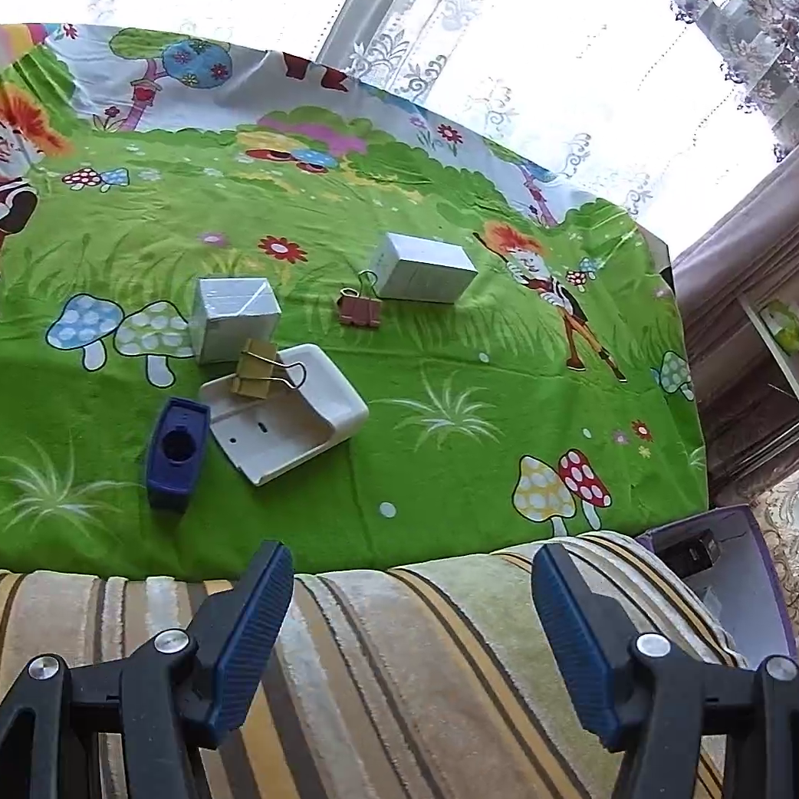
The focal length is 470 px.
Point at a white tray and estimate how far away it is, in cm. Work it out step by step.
Location: (295, 423)
Opposite edges: (217, 443), (343, 375)
Size in pixels = √((343 − 217)² + (443 − 375)²) = 143 px
Real size ≈ 8.2 cm
Distance = focal length × real size ÷ size in pixels = 470 × 8.2 ÷ 143 = 27.0 cm
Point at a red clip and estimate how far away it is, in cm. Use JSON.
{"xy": [360, 309], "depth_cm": 34.1}
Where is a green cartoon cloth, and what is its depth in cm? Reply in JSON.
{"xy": [340, 218], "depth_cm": 42.0}
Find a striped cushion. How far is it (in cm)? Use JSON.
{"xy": [340, 662], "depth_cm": 14.6}
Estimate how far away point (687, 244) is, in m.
0.992
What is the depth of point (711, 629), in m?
0.225
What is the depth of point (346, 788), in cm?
10.9
